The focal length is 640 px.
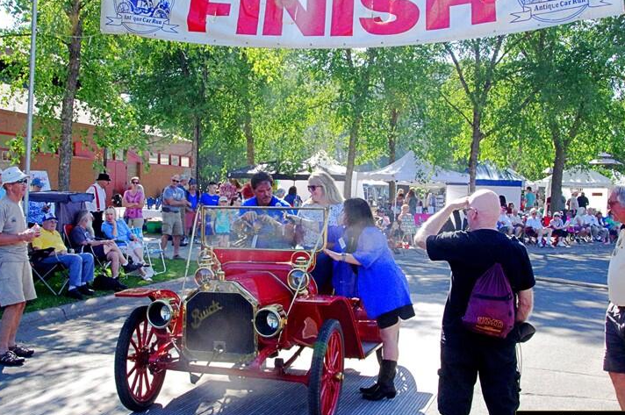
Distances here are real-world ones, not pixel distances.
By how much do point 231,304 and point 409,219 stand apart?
15552 millimetres

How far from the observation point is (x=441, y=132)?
25.1m

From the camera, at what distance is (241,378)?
5.75 meters

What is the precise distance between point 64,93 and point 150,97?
22.3ft

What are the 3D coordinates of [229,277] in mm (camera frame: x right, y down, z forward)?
(-661, 559, 5067)

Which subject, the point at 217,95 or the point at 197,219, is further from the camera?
the point at 217,95

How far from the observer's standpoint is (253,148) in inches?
1146

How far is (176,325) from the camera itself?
4.88 meters

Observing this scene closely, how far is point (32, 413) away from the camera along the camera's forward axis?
4.82 metres

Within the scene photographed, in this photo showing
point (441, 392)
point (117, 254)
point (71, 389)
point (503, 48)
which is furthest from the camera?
point (503, 48)

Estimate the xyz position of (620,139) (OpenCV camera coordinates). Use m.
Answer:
(12.33, -2.74, 25.63)

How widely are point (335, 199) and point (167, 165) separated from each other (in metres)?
34.8

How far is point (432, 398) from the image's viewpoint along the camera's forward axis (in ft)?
17.6

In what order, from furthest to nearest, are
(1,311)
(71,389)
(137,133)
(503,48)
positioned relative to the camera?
(503,48) > (137,133) > (1,311) > (71,389)

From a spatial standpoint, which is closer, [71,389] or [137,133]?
[71,389]

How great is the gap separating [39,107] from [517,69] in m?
16.2

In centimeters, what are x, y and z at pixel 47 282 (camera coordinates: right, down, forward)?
(-421, 119, 1008)

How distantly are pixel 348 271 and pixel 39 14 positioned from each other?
11.5 meters

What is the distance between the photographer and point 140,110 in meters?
21.5

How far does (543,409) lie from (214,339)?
2.62m

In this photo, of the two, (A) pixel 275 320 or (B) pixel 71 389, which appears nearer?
(A) pixel 275 320

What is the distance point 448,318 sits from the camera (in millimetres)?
3679

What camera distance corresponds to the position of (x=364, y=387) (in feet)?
18.3
